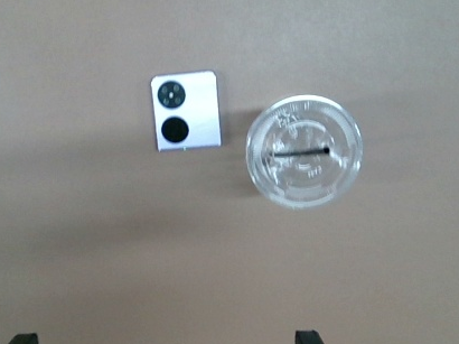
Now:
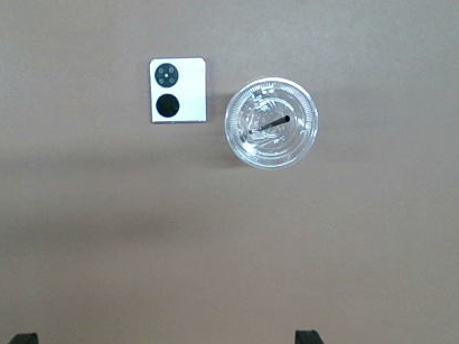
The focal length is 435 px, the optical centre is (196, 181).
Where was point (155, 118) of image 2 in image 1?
[161, 145]
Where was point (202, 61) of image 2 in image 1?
[211, 75]
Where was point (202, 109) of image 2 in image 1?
[215, 131]
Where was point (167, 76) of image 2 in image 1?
[172, 96]
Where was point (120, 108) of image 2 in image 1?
[120, 135]
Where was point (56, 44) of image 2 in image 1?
[41, 67]
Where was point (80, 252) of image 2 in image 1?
[86, 300]
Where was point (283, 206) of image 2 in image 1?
[317, 236]
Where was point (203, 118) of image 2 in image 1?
[217, 142]
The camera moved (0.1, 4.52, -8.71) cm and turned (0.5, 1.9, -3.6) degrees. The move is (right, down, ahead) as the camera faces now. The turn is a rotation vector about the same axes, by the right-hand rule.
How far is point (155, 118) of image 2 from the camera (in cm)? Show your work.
Match in image 1: (161, 145)
Lens distortion: small
Corrected for the turn = (161, 145) rotated by (-0.5, -1.9, 3.6) degrees = (149, 146)
Parallax in y = 146 - 118 = 28 px
Pixels from centre = 146 - 181 = -35 px
Depth = (focal length · move down - pixels from centre · move ahead) / parallax = (435 · 4.52 - (-35) · (-8.71)) / 28 = (1966.2 - 304.85) / 28 = 1661.35 / 28 = 59.3 cm
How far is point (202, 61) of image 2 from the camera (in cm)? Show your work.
Match in image 1: (211, 75)
Lens distortion: small
Corrected for the turn = (211, 75) rotated by (-0.5, -1.9, 3.6) degrees = (203, 80)
Parallax in y = 80 - 61 = 19 px
Pixels from centre = 80 - 181 = -101 px
Depth = (focal length · move down - pixels from centre · move ahead) / parallax = (435 · 4.52 - (-101) · (-8.71)) / 19 = (1966.2 - 879.71) / 19 = 1086.49 / 19 = 57.2 cm
